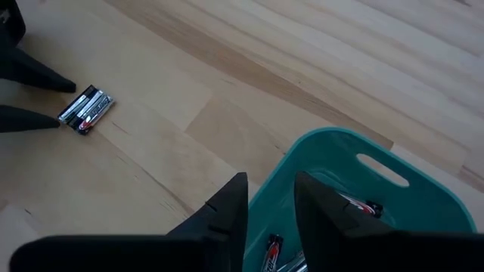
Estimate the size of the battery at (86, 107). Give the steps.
Real size ≈ 4.3 cm
Edges: (70, 126), (102, 91)
Size in the image = √((102 - 70)² + (126 - 91)²) = 47 px
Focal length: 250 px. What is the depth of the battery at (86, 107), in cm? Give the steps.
Distance = focal length · real size / size in the image = 250 · 4.3 / 47 = 22.9 cm
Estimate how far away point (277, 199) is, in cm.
18.5
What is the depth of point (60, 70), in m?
0.26
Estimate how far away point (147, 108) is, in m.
0.23
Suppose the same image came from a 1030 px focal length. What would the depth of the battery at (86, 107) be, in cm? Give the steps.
Distance = focal length · real size / size in the image = 1030 · 4.3 / 47 = 94.2 cm
